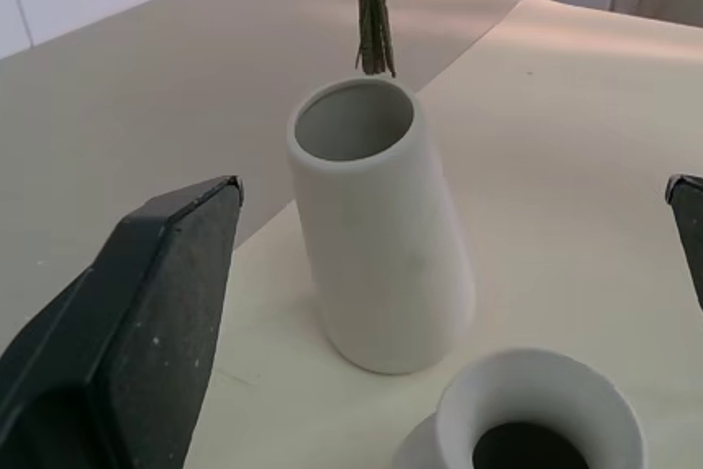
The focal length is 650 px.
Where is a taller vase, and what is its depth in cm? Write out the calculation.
Pixel: (394, 281)
Opposite edges: (343, 81), (416, 370)
Size in pixels = √((416 - 343)² + (370 - 81)²) = 298 px
Physical size ≈ 14.0 cm
Depth = focal length · physical size / size in pixels = 650 · 14.0 / 298 = 30.5 cm
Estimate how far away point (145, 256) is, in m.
0.070
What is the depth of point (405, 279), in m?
0.282
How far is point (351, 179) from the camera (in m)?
0.263
